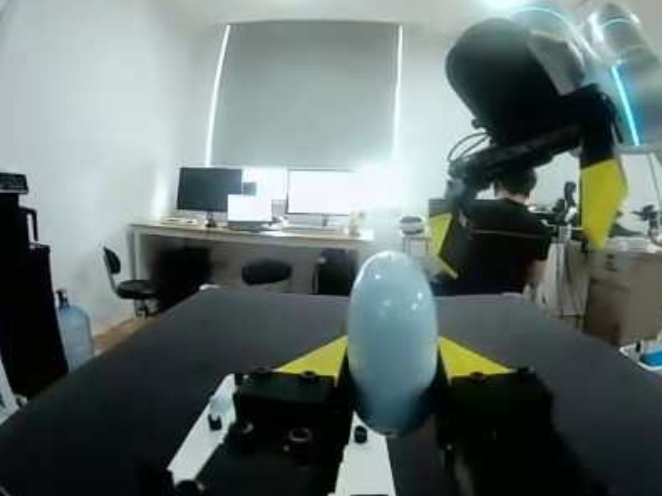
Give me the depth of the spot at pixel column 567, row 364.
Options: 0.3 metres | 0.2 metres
0.3 metres

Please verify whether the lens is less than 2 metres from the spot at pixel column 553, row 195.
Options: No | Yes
No

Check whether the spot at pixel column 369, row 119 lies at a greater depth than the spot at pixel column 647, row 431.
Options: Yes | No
Yes

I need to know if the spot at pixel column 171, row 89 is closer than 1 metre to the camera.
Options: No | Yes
No

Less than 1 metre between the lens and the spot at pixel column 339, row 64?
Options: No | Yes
No

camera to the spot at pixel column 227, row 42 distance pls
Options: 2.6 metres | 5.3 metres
2.6 metres

